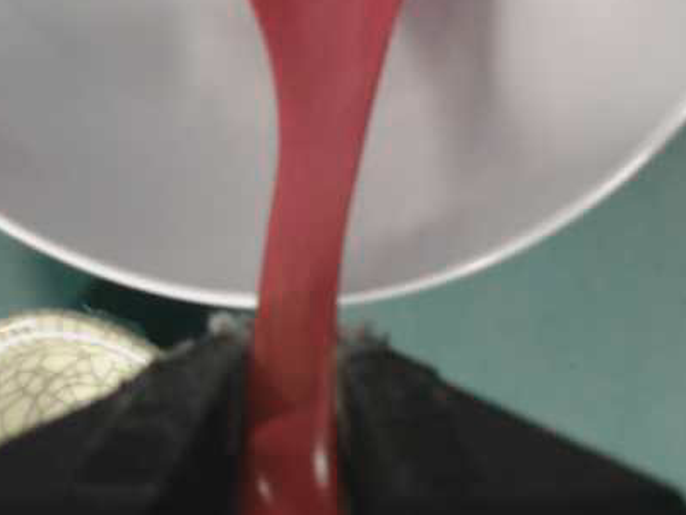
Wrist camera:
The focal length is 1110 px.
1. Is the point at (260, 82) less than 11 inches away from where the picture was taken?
Yep
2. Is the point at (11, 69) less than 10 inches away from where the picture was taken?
Yep
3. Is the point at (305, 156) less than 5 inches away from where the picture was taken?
Nope
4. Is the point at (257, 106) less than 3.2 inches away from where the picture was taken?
Nope
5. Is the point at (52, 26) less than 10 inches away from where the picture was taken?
Yep
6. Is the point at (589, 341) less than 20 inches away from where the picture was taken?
Yep
